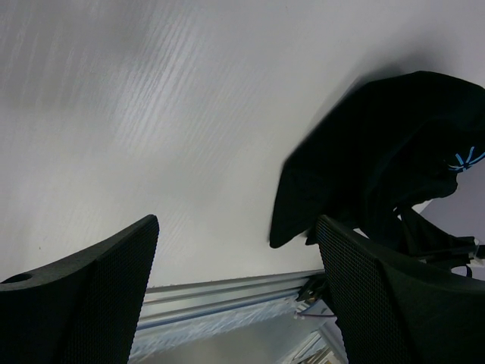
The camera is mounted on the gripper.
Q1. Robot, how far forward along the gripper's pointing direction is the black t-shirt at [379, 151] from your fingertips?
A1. 0.102 m.

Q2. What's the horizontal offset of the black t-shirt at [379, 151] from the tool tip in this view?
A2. Right: 0.122 m.

